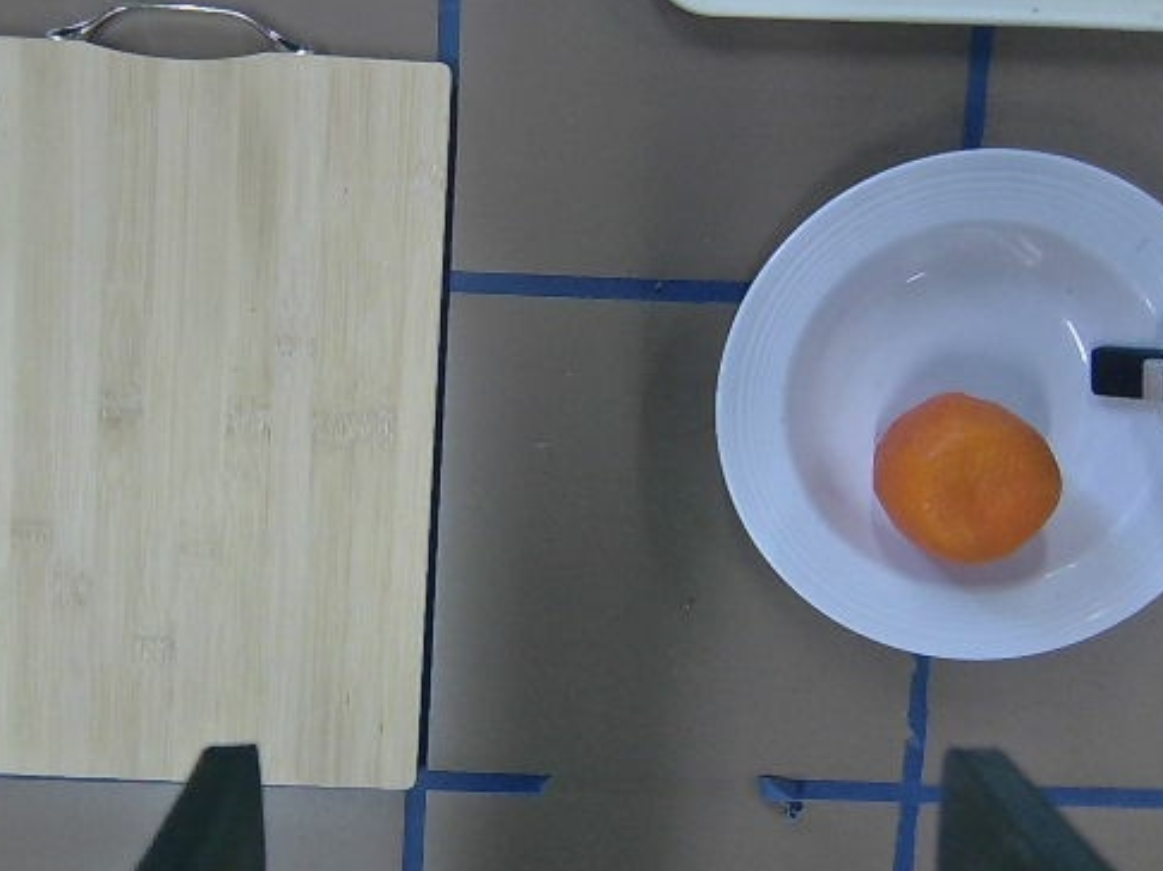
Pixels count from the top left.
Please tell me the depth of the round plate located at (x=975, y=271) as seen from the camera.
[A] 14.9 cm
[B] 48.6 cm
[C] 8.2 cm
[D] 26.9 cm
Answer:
[B] 48.6 cm
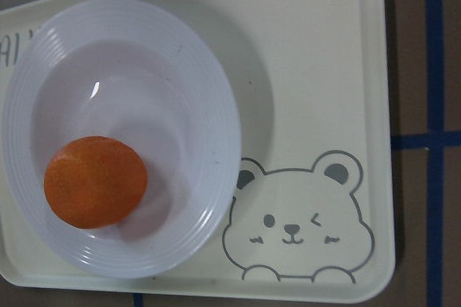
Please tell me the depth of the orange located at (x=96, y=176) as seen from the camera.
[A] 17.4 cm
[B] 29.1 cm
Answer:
[B] 29.1 cm
